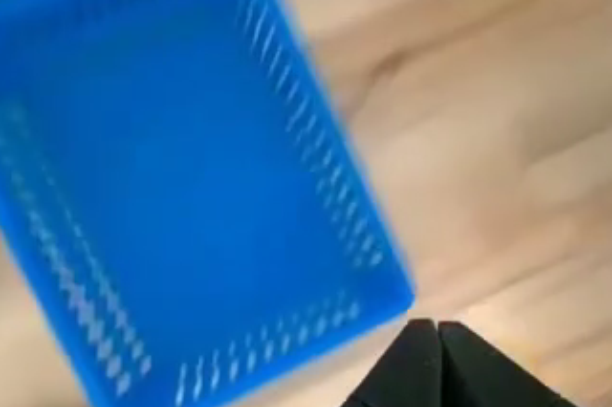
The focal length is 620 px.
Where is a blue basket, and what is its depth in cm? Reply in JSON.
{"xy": [115, 71], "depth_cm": 25.3}
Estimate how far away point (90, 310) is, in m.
0.224
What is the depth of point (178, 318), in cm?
25.6
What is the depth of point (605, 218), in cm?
29.7
